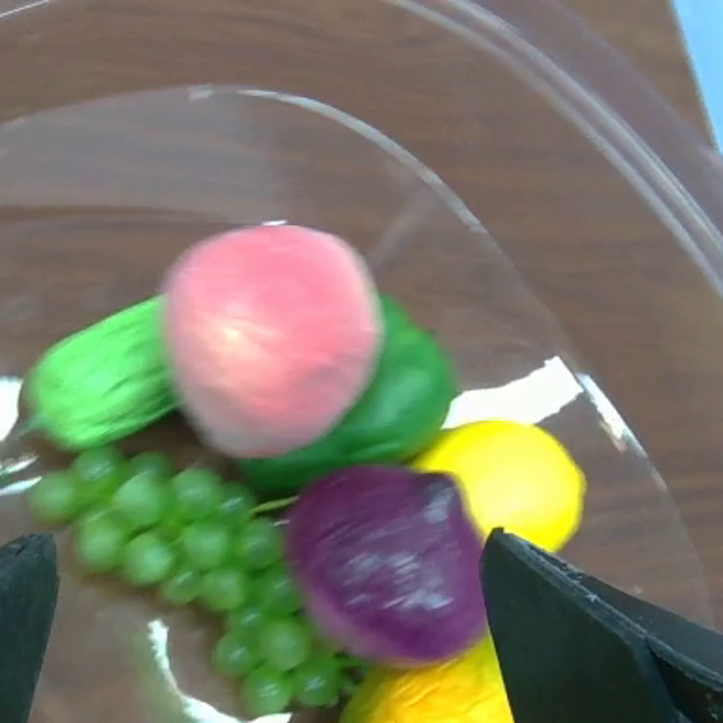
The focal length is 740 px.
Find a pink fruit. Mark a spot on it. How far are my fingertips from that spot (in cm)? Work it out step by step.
Where the fingertips would meet: pixel (267, 551), depth ≈ 14.9 cm
Pink fruit: pixel (273, 327), depth ≈ 22.2 cm
Ahead = object depth - fingertip depth = 22.2 - 14.9 = 7.3 cm
Right of the fingertips ≈ 0.1 cm
Down from the fingertips ≈ -5.8 cm
Distance = √(ahead² + right² + down²) = √(7.3² + 0.1² + (-5.8)²) = 9.3 cm
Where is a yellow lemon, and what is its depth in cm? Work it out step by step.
Position in the image: (519, 483)
Edges: (458, 427), (570, 536)
Apparent size = √((570 - 458)² + (536 - 427)²) = 156 px
Physical size ≈ 6.3 cm
Distance from the camera = focal length × physical size / apparent size = 740 × 6.3 / 156 = 29.9 cm
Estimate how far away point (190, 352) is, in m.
0.23
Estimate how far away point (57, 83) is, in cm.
35.0
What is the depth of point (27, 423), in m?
0.30
